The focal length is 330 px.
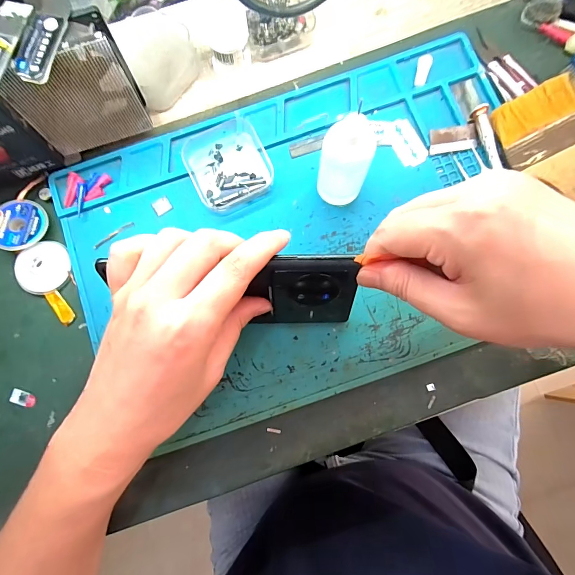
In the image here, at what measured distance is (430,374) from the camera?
0.256 metres

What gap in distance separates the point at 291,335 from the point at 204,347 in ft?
0.325

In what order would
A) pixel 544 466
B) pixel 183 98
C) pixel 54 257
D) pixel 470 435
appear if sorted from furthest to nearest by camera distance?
pixel 544 466 > pixel 470 435 > pixel 183 98 > pixel 54 257

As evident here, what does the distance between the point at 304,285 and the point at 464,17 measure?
0.296 m

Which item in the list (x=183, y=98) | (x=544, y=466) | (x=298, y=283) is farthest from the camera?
(x=544, y=466)

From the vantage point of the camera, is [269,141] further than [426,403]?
Yes

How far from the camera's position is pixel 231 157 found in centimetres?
28.4

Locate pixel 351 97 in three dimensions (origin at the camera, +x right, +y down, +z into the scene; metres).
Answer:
(0.054, -0.161, 0.296)

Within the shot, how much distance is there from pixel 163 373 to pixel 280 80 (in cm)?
27.6

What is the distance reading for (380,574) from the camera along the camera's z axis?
0.244 m

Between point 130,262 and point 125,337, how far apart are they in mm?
42

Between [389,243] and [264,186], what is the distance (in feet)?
0.454

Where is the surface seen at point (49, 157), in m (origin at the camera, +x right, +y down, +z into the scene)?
(-0.192, -0.104, 0.266)

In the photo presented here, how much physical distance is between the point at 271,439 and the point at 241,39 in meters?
0.325

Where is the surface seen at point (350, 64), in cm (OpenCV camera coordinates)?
(5.4, -19.3, 30.5)

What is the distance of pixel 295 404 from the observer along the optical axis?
0.819ft

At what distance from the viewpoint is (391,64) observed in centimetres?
30.1

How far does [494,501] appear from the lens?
1.414 ft

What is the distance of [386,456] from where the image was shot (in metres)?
0.490

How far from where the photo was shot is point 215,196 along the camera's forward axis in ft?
0.914

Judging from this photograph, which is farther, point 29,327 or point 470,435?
point 470,435

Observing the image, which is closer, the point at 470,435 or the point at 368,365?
the point at 368,365

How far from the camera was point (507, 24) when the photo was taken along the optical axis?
0.315 meters
